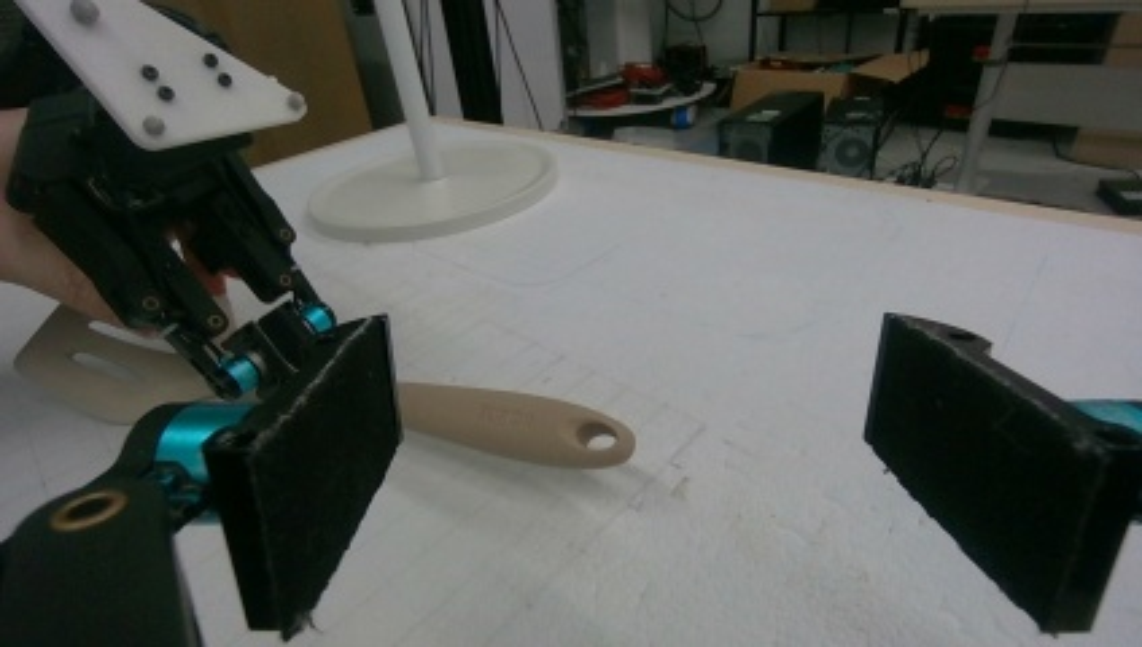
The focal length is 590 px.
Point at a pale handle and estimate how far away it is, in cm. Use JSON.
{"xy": [518, 424], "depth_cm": 20.2}
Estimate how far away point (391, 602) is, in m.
0.178
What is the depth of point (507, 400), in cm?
21.0
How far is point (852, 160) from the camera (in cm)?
162.8
